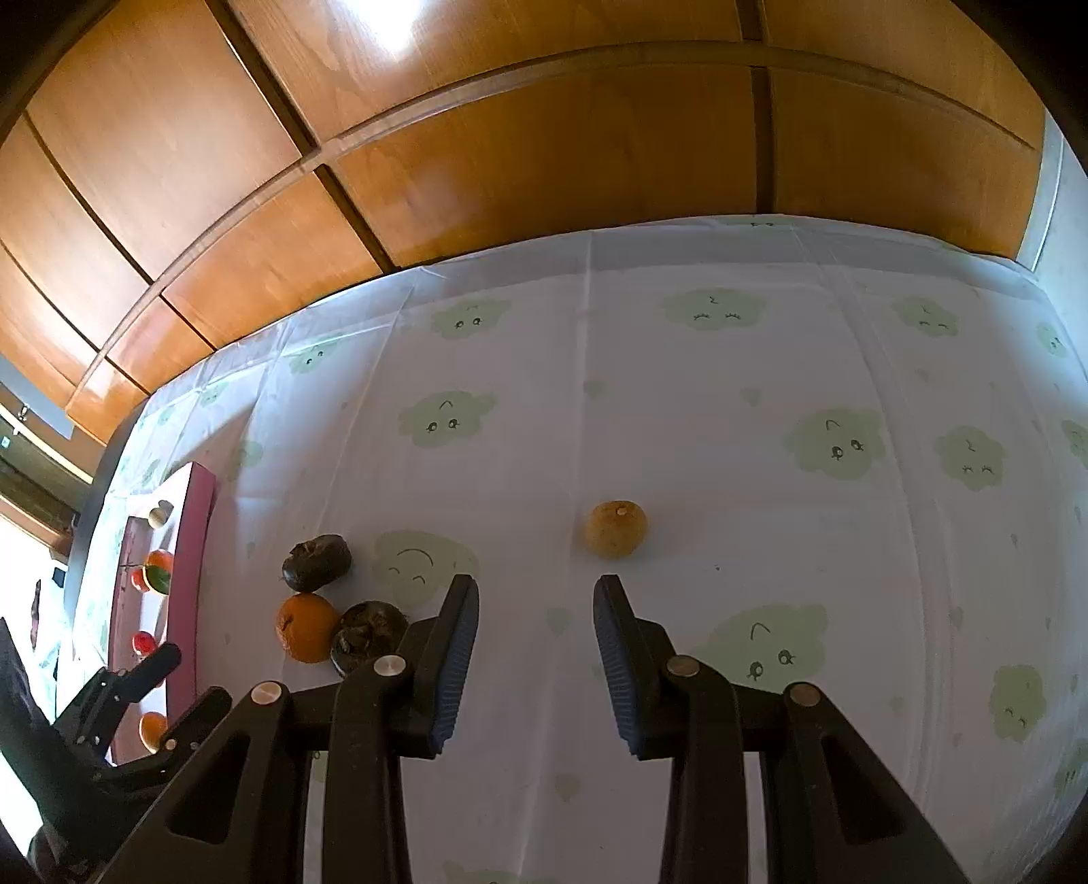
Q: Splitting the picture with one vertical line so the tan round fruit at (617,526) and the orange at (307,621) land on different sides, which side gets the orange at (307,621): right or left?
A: left
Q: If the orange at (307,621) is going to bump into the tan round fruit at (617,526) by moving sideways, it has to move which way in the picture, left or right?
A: right
